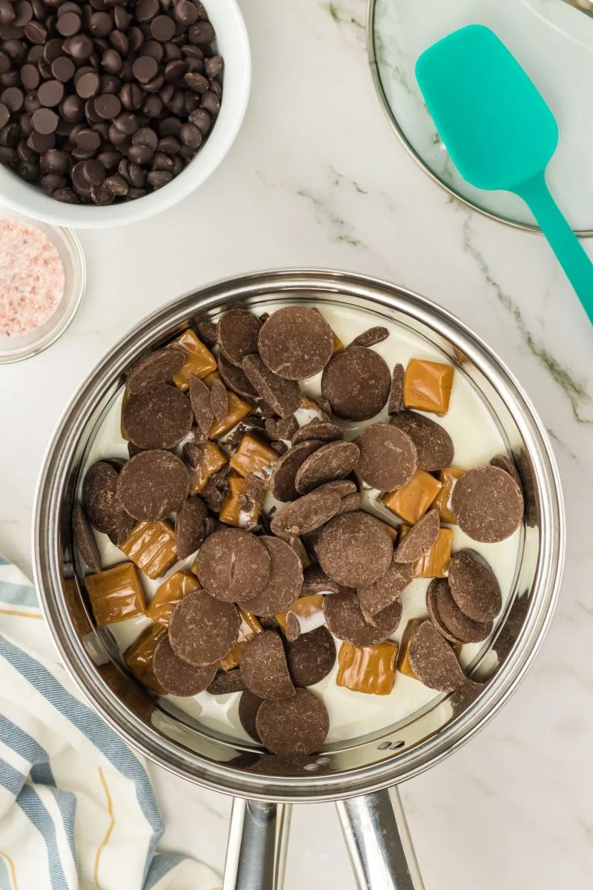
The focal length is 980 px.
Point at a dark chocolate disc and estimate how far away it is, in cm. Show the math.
Position in the image: (356, 620)
Edges: (324, 610), (396, 628)
Span in pixels = √((396 − 324)² + (628 − 610)²) = 74 px
Physical span ≈ 3.0 cm
Distance = focal length × physical span / span in pixels = 980 × 3.0 / 74 = 39.7 cm
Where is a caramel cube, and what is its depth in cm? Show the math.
Position in the image: (145, 657)
Edges: (143, 684), (151, 624)
Span in pixels = √((151 − 143)² + (684 − 624)²) = 61 px
Physical span ≈ 2.5 cm
Distance = focal length × physical span / span in pixels = 980 × 2.5 / 61 = 40.2 cm
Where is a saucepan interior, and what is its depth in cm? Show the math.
Position in the image: (347, 753)
Edges: (130, 743), (493, 355)
Span in pixels = √((493 − 130)² + (743 − 355)²) = 531 px
Physical span ≈ 20.5 cm
Distance = focal length × physical span / span in pixels = 980 × 20.5 / 531 = 37.8 cm
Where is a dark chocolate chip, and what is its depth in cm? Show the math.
Position in the image: (277, 579)
Edges: (268, 615), (287, 544)
Span in pixels = √((287 − 268)² + (615 − 544)²) = 73 px
Physical span ≈ 2.9 cm
Distance = focal length × physical span / span in pixels = 980 × 2.9 / 73 = 38.9 cm
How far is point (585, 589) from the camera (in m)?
0.43
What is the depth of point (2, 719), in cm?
44.0
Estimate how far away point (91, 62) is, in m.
0.39
